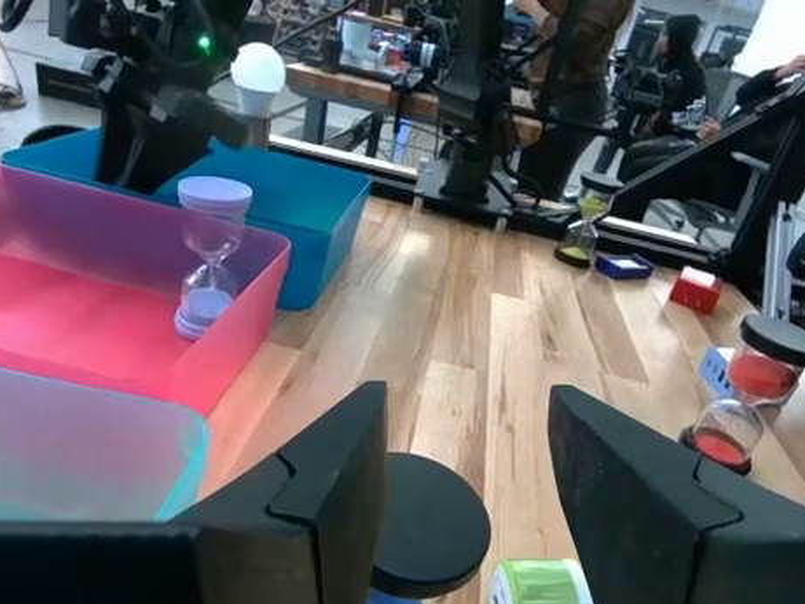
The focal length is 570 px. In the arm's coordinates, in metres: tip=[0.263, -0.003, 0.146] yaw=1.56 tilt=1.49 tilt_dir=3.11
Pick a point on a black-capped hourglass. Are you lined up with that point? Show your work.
Black-capped hourglass: at (430, 526)
Spot straight below the gripper: below the picture
Offset right in the picture ≈ 0.007 m
Offset up in the picture ≈ 0.026 m
Picture right, in the arm's axes = (cos(yaw), sin(yaw)) = (cos(1.56), sin(1.56)) = (0.011, 1.000)
Picture up, in the arm's axes = (-sin(yaw), cos(yaw)) = (-1.000, 0.011)
Move = offset right · picture right + offset up · picture up = 0.007 · (0.011, 1.000) + 0.026 · (-1.000, 0.011) = (-0.026, 0.007) m
Target = tip + move = (0.263, -0.003) + (-0.026, 0.007) = (0.237, 0.004) m
Length of the move = √((-0.026)² + 0.007²) = 0.027 m
Lined up (within 0.02 m)? 0.027 ≥ 0.02, so no
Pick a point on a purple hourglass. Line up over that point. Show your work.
Purple hourglass: at (212, 253)
Spot straight below the gripper: below the picture
Offset right in the picture ≈ -0.129 m
Offset up in the picture ≈ 0.260 m
Picture right, in the arm's axes = (cos(yaw), sin(yaw)) = (cos(1.56), sin(1.56)) = (0.011, 1.000)
Picture up, in the arm's axes = (-sin(yaw), cos(yaw)) = (-1.000, 0.011)
Move = offset right · picture right + offset up · picture up = -0.129 · (0.011, 1.000) + 0.260 · (-1.000, 0.011) = (-0.261, -0.126) m
Target = tip + move = (0.263, -0.003) + (-0.261, -0.126) = (0.002, -0.129) m
Length of the move = √((-0.261)² + (-0.126)²) = 0.290 m
Lined up to begin with (within 0.02 m)? 0.290 ≥ 0.02, so no
